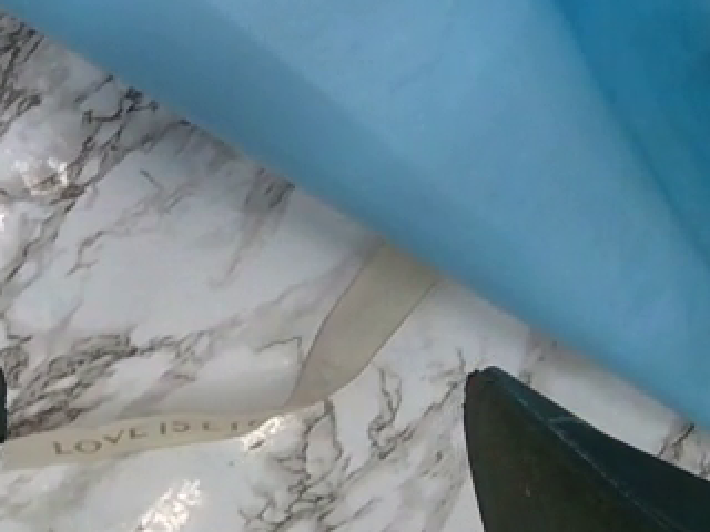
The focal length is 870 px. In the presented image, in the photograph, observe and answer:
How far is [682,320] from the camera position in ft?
1.03

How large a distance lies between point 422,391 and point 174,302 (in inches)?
4.06

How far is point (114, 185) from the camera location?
0.980 ft

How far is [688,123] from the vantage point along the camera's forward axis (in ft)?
1.11

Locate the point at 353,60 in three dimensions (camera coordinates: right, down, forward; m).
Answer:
(-0.001, -0.056, 0.240)

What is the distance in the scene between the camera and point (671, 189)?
346 mm

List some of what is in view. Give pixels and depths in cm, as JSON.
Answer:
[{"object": "beige ribbon", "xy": [220, 428], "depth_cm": 31.7}]

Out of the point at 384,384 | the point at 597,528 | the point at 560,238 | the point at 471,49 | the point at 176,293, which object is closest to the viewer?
the point at 597,528

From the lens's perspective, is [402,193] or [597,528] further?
[402,193]

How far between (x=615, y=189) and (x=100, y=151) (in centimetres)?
17.4

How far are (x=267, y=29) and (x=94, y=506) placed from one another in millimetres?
187

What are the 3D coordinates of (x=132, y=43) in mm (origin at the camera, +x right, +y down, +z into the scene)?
(-60, -60, 228)

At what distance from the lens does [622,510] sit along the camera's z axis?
8.9 centimetres

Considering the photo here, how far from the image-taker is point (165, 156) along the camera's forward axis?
0.30 meters

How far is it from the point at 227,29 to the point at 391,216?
0.08 m

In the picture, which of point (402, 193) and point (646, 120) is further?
point (646, 120)

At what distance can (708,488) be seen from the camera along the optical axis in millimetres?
95

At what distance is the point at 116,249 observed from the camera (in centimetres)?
30.2
